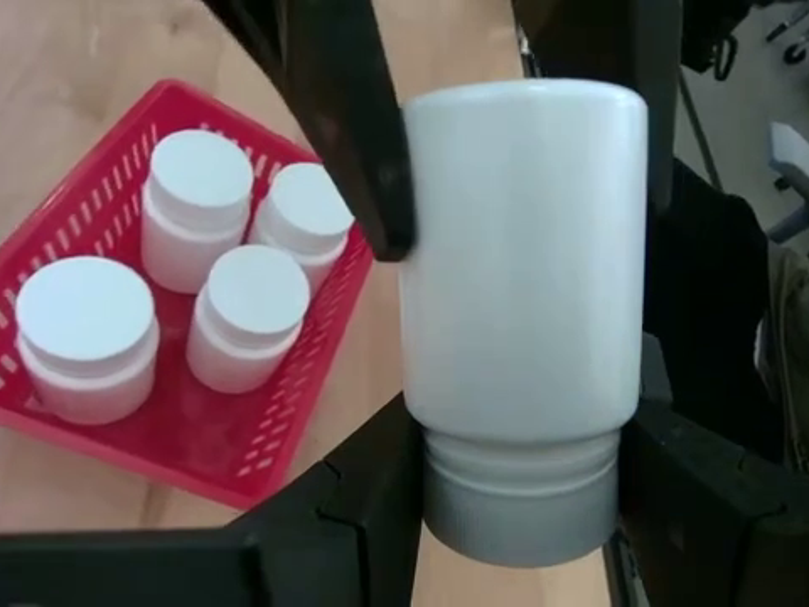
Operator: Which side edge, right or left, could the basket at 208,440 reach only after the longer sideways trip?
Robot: Right
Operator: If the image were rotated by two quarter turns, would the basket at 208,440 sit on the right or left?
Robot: Right
